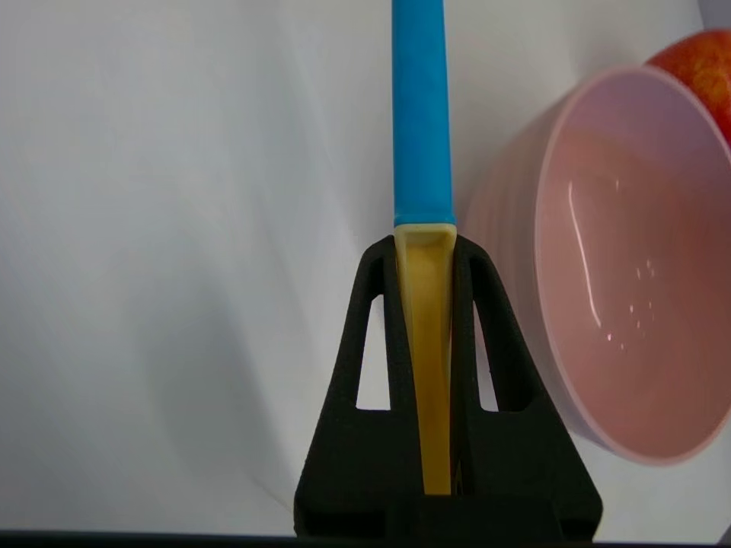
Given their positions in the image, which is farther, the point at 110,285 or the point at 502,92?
the point at 502,92

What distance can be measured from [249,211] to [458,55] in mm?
177

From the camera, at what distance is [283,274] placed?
0.796 ft

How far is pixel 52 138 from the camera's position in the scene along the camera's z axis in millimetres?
197

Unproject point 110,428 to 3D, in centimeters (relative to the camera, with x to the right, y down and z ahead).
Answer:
(-10.3, 6.3, 20.0)

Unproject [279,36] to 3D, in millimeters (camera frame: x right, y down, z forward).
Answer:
(-44, -121, 251)

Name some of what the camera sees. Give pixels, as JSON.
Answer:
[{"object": "spoon", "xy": [422, 113]}]

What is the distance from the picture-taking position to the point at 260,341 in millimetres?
234

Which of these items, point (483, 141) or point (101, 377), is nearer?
point (101, 377)

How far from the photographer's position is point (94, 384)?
0.650 feet

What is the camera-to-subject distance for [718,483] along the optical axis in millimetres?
444

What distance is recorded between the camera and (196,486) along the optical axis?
21.5 cm

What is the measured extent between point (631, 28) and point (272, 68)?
346 millimetres

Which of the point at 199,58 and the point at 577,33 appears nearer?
the point at 199,58

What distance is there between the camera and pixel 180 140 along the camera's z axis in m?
0.222

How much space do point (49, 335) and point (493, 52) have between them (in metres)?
0.305

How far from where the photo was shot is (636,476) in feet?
1.244
